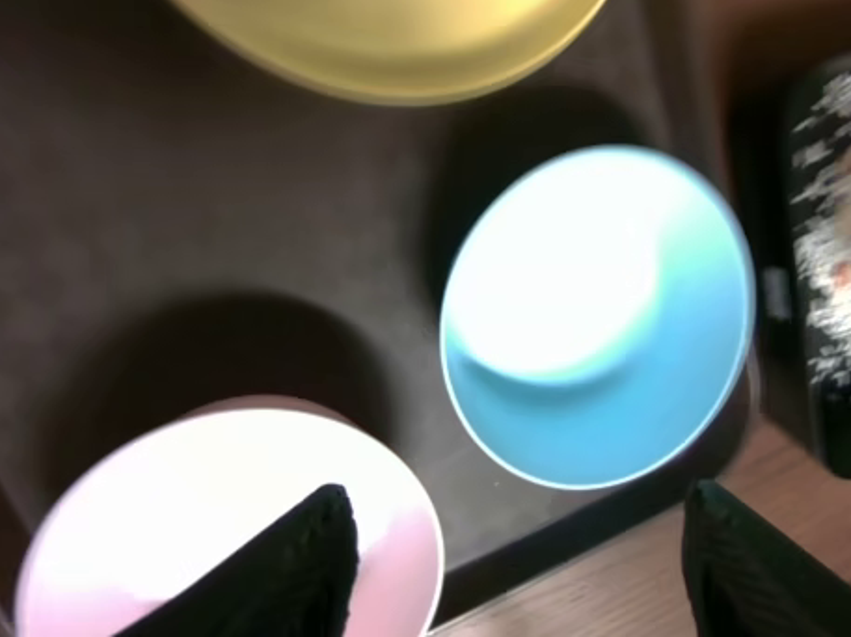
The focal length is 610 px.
the yellow plate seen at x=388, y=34 sideways distance from gripper - 43 mm left.
lens-to-yellow plate distance - 211 mm.
up/down move to align with the yellow plate (tool frame) - 64 mm up.
